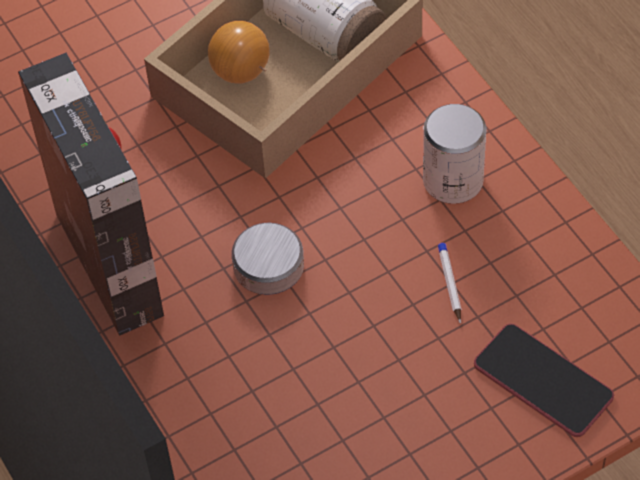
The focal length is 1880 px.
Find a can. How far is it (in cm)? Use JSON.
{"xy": [267, 258], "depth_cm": 221.4}
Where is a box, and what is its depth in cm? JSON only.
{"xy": [93, 192], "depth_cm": 197.4}
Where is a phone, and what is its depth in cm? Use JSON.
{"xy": [544, 380], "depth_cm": 213.9}
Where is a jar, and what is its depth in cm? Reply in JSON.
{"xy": [327, 22], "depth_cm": 235.5}
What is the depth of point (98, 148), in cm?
200.6
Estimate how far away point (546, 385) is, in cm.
213.5
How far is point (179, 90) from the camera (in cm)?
232.7
